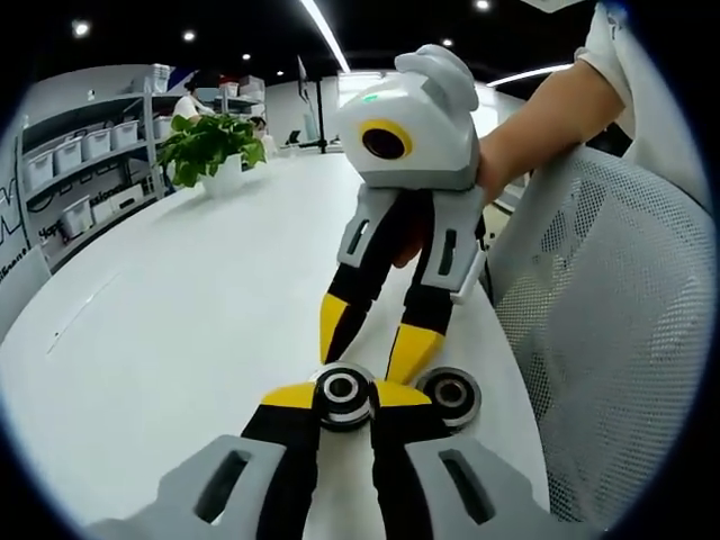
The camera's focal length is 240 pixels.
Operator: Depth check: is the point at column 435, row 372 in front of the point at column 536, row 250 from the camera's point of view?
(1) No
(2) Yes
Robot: (2) Yes
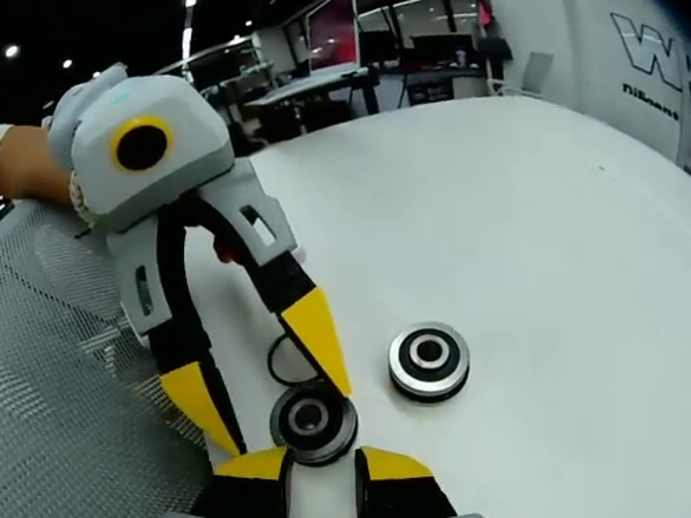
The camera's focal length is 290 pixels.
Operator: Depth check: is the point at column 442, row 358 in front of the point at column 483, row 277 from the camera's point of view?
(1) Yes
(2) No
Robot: (1) Yes
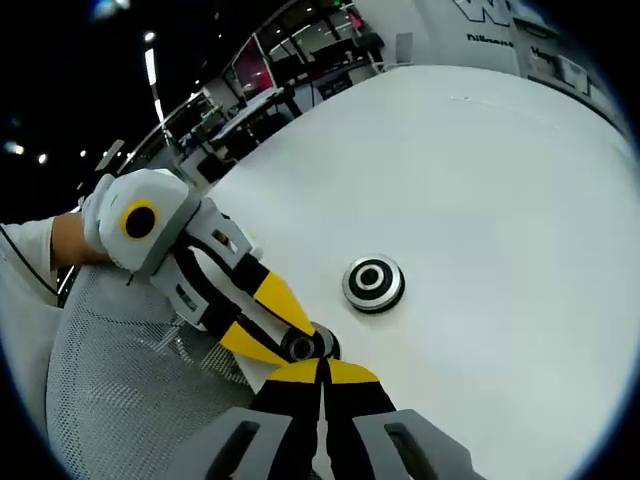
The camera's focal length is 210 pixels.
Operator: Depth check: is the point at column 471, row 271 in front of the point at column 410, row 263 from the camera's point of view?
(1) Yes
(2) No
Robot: (1) Yes
